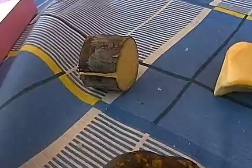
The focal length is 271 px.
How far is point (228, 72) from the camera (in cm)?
14.7
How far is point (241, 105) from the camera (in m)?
0.16
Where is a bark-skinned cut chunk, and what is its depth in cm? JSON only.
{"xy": [107, 69], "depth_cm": 15.4}
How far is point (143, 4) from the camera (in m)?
0.26
